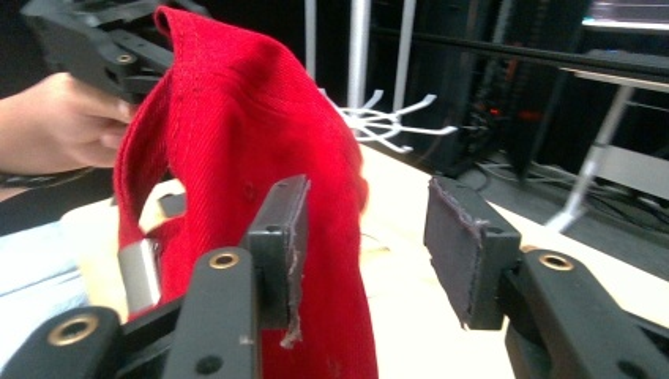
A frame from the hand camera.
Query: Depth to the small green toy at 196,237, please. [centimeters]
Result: I can't find the small green toy in this picture.
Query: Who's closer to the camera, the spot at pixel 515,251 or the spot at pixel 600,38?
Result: The spot at pixel 515,251 is closer to the camera.
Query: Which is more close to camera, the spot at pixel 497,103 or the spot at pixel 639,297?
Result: The spot at pixel 639,297 is the nearer one.
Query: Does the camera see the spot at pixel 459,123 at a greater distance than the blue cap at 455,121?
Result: I can't see the blue cap here.
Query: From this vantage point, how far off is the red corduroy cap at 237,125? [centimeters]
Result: Approximately 12.3 centimeters.
